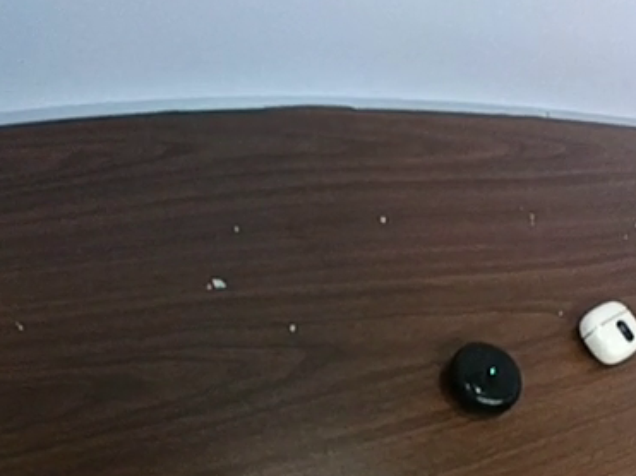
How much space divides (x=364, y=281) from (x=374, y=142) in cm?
15.1

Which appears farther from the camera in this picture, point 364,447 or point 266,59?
point 266,59

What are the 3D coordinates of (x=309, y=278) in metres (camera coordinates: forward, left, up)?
(0.380, 0.006, -0.027)

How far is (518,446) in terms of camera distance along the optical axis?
0.328 m

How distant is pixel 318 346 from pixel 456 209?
0.597 ft

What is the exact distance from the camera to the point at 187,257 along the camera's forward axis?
0.368m

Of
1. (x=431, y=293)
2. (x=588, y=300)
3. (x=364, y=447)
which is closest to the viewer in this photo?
(x=364, y=447)

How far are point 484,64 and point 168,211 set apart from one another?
1.167 ft

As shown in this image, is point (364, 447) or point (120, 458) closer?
point (120, 458)

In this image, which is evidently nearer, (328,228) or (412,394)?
(412,394)

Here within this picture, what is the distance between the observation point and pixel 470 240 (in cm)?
43.8

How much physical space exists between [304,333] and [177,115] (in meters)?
0.216

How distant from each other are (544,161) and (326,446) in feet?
1.225

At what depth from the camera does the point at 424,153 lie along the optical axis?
49.7 cm

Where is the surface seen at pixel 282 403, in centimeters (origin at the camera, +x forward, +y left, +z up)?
(31.7, 2.1, -9.3)

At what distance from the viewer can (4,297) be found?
0.318 metres

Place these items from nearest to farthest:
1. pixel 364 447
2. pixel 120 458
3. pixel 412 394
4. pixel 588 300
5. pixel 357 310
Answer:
pixel 120 458, pixel 364 447, pixel 412 394, pixel 357 310, pixel 588 300

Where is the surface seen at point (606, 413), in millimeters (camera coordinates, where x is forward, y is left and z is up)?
(358, -202, -123)

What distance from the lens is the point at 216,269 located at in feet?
1.203

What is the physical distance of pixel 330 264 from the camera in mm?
390

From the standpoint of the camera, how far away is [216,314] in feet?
1.135

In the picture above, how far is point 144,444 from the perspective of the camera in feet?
0.930

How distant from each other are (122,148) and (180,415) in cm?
21.6
